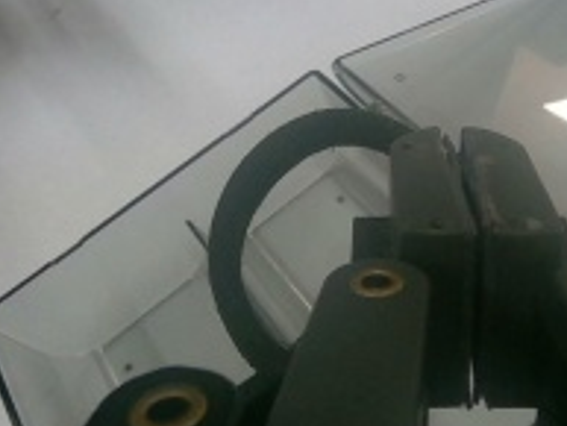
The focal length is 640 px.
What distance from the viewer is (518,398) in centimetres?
7.8

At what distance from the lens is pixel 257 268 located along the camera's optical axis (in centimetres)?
22.3

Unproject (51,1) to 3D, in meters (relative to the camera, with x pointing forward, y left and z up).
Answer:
(0.353, 0.117, 0.110)

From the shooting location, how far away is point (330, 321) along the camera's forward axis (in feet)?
0.223

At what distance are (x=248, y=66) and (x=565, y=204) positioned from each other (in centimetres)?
14.8

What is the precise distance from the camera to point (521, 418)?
168 mm

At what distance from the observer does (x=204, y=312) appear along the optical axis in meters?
0.221

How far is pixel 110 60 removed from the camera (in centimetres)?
31.3

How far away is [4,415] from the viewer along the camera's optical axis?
23.1 cm

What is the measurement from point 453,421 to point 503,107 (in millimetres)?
114

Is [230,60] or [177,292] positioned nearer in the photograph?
[177,292]

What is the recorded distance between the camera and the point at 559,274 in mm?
70

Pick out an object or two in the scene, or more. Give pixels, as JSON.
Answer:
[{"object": "black ring", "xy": [251, 221]}]

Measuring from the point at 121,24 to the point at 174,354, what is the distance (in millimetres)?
179

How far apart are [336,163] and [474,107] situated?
0.055 m

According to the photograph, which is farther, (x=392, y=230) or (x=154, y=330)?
(x=154, y=330)

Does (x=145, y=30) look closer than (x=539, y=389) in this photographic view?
No

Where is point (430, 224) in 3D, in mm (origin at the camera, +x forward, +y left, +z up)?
(80, -19, -2)
